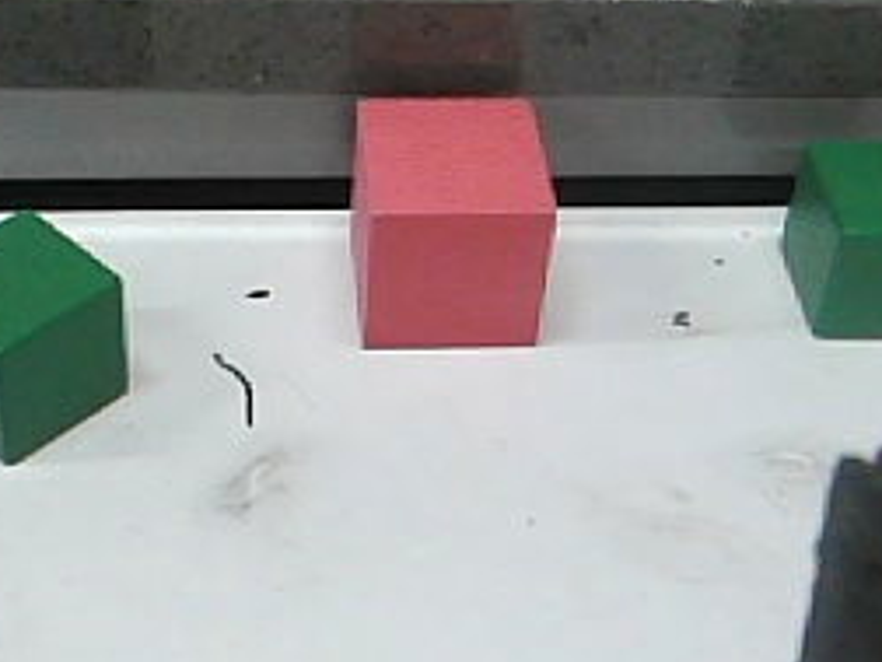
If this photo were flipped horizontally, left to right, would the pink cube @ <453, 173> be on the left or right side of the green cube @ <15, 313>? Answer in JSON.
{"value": "left"}
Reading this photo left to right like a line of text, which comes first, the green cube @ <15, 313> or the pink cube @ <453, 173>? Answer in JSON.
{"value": "the green cube"}
